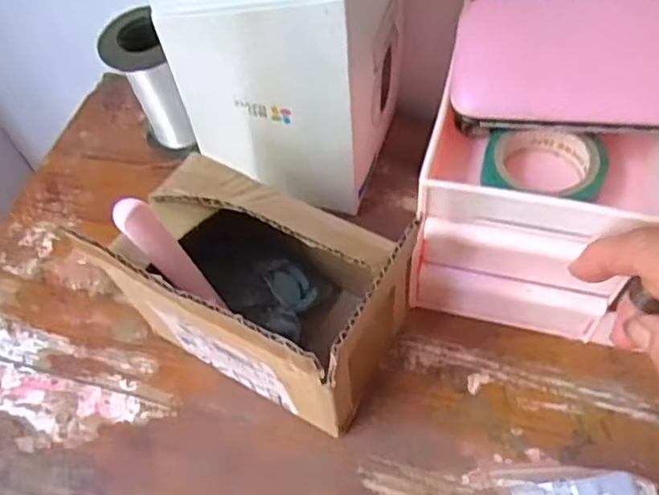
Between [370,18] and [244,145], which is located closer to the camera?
[370,18]

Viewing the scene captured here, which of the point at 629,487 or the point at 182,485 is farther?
the point at 182,485

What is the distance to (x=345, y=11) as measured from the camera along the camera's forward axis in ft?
0.908

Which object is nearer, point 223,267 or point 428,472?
point 428,472

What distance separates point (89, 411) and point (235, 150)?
0.174 metres

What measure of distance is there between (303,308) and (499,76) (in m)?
0.155

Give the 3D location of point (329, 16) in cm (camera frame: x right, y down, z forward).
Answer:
(0.0, -10.2, 28.0)

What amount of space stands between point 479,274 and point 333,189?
0.111 meters

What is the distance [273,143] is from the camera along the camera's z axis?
373 millimetres

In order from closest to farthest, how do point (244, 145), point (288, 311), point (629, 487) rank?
point (629, 487)
point (288, 311)
point (244, 145)

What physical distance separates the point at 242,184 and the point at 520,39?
147 mm

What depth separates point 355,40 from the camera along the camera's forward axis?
0.981 feet

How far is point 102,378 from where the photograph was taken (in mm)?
366

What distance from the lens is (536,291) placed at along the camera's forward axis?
0.320 meters

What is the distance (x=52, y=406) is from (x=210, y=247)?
0.413ft

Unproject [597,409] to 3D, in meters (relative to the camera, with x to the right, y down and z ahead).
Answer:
(0.141, 0.085, 0.334)

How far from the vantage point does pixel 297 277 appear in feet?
1.190

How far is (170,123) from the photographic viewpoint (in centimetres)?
43.8

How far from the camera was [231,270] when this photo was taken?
1.203 feet

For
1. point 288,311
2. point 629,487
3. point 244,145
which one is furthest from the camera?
point 244,145

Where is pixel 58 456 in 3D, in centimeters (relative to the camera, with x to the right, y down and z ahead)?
(-14.7, 11.4, 34.4)

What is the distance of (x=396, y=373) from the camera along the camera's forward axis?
35.2cm

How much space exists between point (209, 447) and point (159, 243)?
12.7 cm
